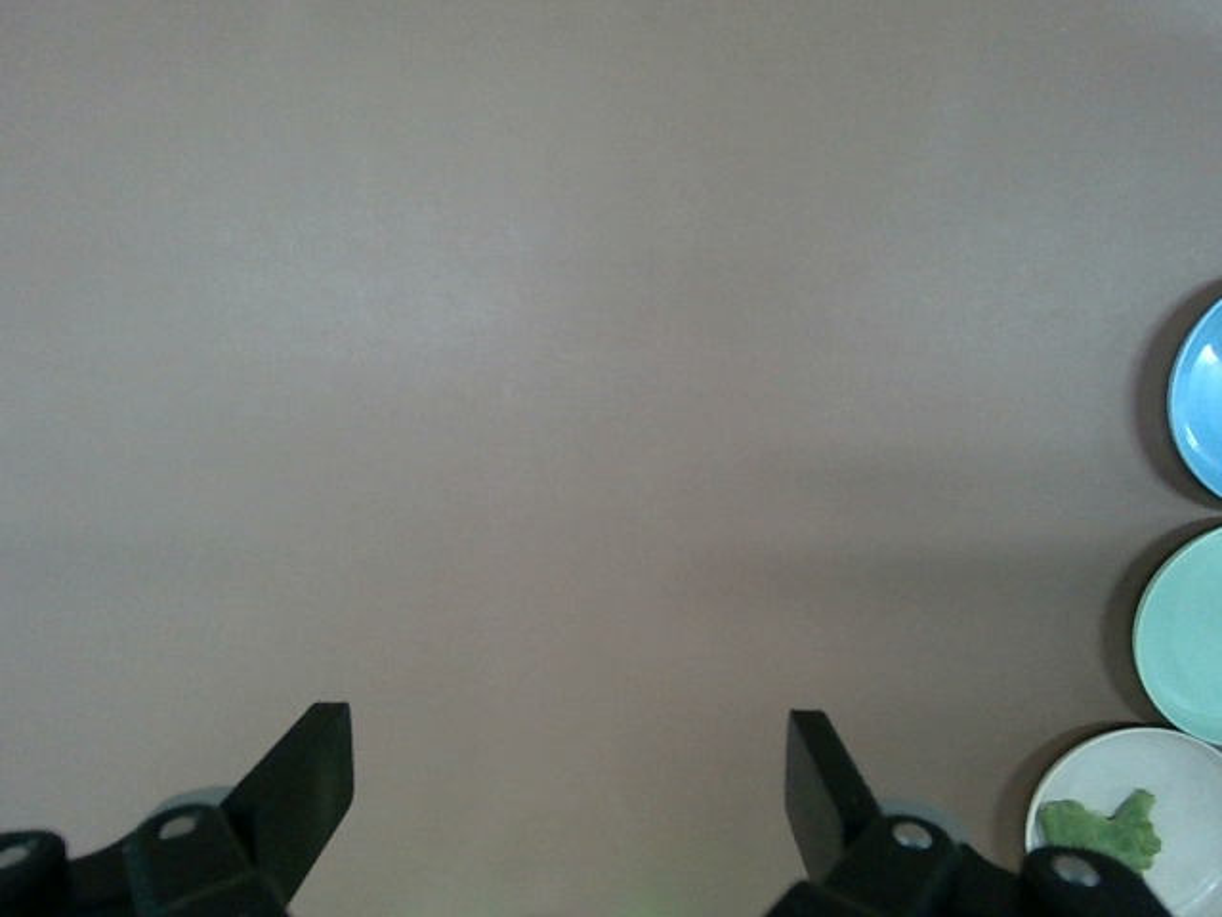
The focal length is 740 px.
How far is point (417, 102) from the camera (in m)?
0.583
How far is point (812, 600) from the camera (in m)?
0.632
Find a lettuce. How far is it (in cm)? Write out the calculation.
Position in the image: (1108, 831)
Endpoints: (1045, 843), (1155, 830)
Span in the image = √((1155 − 1045)² + (843 − 830)²) = 111 px
Real span ≈ 9.8 cm
Depth = focal length × real span ÷ span in the image = 740 × 9.8 ÷ 111 = 65.3 cm
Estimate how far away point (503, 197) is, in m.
0.591
